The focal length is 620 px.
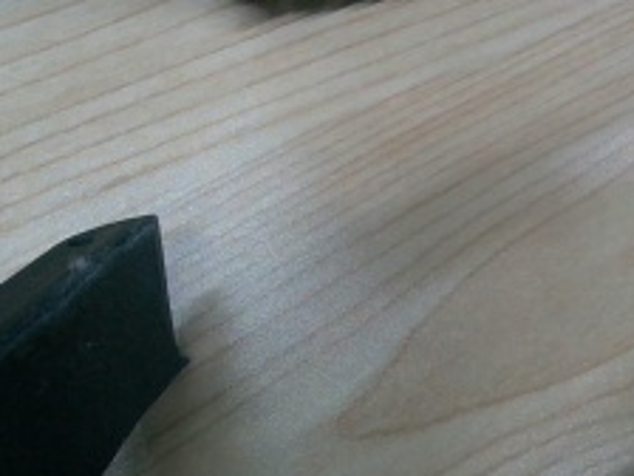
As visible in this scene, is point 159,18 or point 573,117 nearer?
point 573,117

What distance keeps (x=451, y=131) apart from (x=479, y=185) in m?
0.012

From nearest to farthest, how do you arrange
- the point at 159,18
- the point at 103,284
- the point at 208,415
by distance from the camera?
the point at 103,284 → the point at 208,415 → the point at 159,18

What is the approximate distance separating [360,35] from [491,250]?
5.2 cm

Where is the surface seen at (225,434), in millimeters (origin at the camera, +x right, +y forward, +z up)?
(-13, 94, -29)

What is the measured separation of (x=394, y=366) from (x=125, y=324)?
39 millimetres

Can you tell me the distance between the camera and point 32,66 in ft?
0.420

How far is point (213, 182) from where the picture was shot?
11.2 cm

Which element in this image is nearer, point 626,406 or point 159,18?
point 626,406

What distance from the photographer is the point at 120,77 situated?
0.124 meters

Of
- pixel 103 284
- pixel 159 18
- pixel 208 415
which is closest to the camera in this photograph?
pixel 103 284

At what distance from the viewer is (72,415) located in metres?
0.071

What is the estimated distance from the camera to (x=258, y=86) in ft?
0.392

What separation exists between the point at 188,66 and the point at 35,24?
0.113 ft

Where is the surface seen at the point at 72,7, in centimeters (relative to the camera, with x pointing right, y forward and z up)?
(-4.9, 13.4, 4.7)

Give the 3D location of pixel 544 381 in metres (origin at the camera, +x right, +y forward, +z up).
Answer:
(0.035, 0.090, -0.022)

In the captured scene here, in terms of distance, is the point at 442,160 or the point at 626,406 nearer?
the point at 626,406

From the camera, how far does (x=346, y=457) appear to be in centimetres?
9.0

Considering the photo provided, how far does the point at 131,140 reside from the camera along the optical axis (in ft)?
0.387

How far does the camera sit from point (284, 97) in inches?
4.62

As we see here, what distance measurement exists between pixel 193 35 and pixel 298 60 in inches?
0.88

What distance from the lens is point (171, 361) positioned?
0.097 metres
